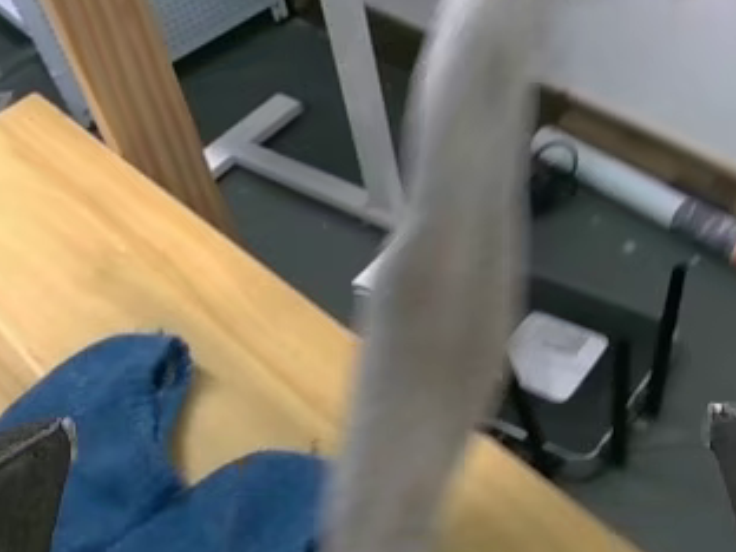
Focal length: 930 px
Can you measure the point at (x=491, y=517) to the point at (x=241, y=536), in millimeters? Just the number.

81

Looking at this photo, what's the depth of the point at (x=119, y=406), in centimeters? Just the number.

33.6

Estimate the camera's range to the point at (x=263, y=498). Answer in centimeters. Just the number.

30.1

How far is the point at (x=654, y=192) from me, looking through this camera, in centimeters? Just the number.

126.2

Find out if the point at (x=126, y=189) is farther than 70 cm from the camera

No.

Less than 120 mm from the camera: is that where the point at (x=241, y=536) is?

No.

